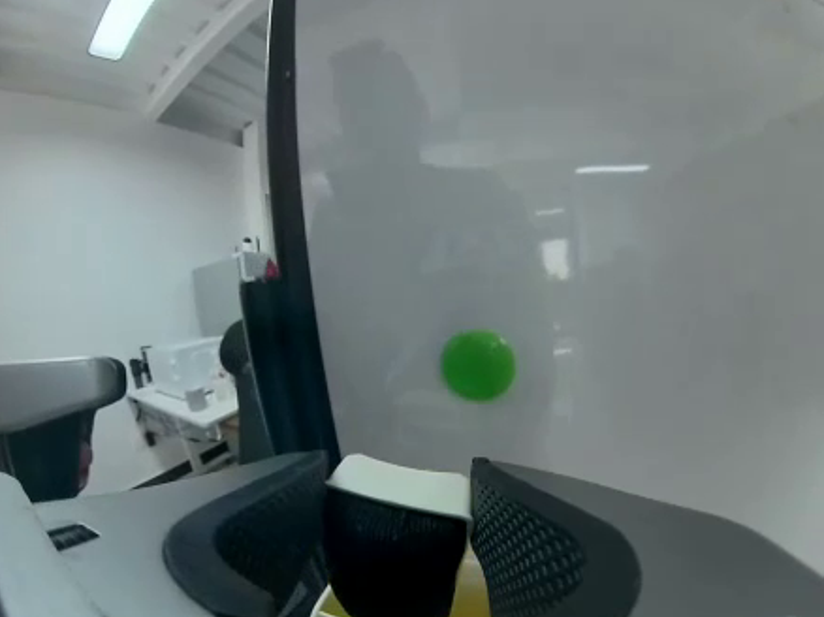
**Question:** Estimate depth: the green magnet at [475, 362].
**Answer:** about 11 cm

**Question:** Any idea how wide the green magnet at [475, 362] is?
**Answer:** about 3 cm

